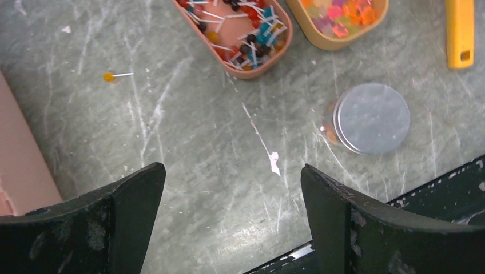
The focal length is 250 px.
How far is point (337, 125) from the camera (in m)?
0.283
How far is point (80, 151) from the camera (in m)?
0.356
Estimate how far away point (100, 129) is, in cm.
35.6
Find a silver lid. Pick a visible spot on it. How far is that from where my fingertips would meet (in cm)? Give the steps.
Where the fingertips would meet: pixel (231, 167), depth ~ 14.9 cm
Silver lid: pixel (371, 112), depth ~ 28.2 cm
Forward = object depth - fingertip depth = 28.2 - 14.9 = 13.3 cm
Right of the fingertips ~ 15.5 cm
Down from the fingertips ~ -4.7 cm
Total distance = sqrt(forward**2 + right**2 + down**2) = sqrt(13.3**2 + 15.5**2 + (-4.7)**2) = 21.0 cm
